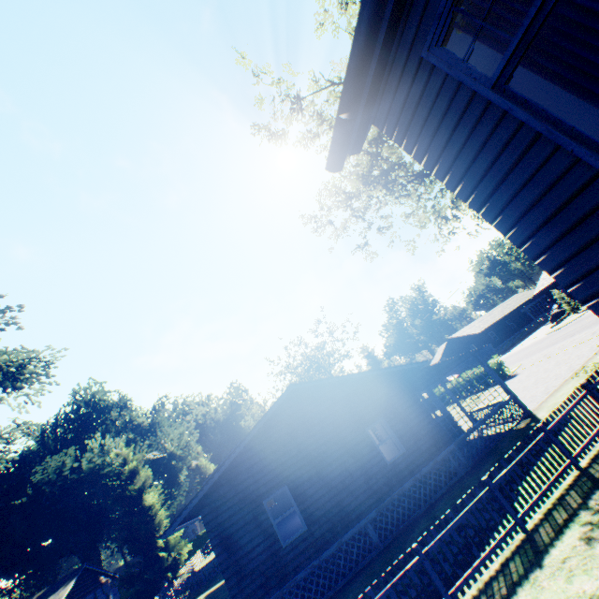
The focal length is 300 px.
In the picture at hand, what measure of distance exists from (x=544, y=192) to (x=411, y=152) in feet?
4.58

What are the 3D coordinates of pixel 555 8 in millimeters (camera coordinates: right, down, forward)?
(1885, -2140, 2205)

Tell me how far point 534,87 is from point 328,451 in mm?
12588

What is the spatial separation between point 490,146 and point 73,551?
55.1 m

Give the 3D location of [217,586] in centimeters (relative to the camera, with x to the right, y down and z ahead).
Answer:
(-610, 2136, 2230)

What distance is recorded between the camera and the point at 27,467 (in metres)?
38.2

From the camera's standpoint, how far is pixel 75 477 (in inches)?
1345

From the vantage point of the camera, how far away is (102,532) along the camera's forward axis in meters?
35.6

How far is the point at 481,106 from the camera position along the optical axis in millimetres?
2561

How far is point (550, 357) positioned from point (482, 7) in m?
27.8

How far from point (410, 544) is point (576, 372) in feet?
41.4

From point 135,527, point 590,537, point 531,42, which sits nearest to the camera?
point 531,42

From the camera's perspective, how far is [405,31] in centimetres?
286

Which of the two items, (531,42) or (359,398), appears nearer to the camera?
(531,42)

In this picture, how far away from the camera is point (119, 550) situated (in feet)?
136

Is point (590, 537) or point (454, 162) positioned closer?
point (454, 162)

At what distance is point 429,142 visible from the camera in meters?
3.10

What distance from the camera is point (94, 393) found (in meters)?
45.5

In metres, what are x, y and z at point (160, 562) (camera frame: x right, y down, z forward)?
(-13.10, 24.75, 28.23)

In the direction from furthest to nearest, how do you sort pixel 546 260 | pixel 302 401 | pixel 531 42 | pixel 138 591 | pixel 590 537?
pixel 138 591, pixel 302 401, pixel 590 537, pixel 546 260, pixel 531 42

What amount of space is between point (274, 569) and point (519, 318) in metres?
59.6

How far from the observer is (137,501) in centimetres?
3119
